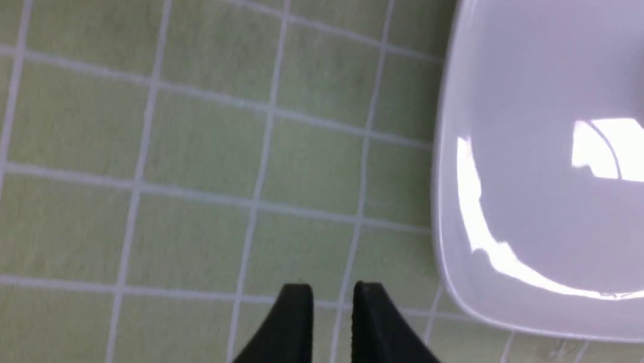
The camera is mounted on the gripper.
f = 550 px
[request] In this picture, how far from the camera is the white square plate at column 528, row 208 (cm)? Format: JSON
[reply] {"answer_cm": 27.6}
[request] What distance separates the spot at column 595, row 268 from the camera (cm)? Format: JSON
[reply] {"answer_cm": 29.3}
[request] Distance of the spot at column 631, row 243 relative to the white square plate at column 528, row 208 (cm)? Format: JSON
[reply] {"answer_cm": 7.3}
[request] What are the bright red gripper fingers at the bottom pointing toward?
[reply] The gripper fingers at the bottom are black, not red, and they point toward the gridded surface.
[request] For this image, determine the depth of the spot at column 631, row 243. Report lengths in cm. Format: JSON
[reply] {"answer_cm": 30.3}
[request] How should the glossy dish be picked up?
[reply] Gently, by its rim
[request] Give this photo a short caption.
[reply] Shiny white dish on a green grid surface
